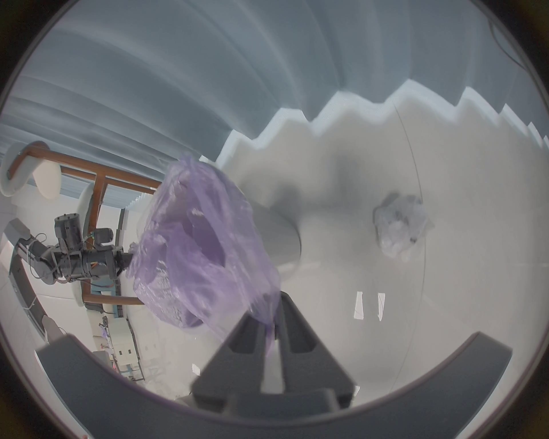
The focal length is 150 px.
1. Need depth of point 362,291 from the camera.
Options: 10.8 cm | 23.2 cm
23.2 cm
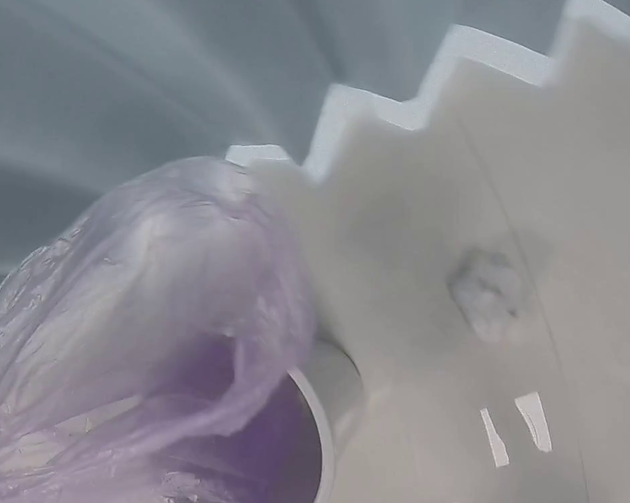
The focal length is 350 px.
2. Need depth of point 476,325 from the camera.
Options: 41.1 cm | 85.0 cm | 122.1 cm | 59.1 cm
41.1 cm
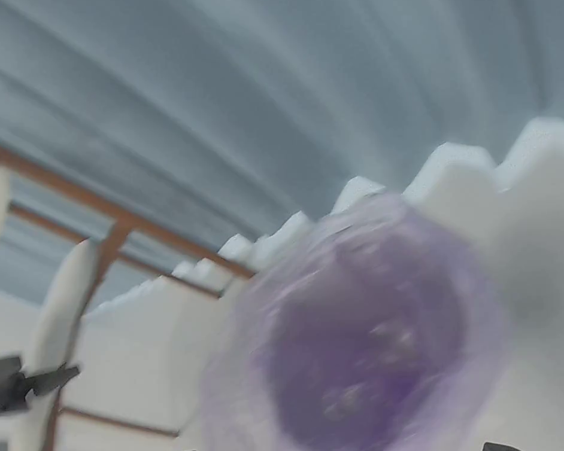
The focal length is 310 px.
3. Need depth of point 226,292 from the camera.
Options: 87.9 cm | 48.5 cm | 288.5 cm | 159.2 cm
87.9 cm
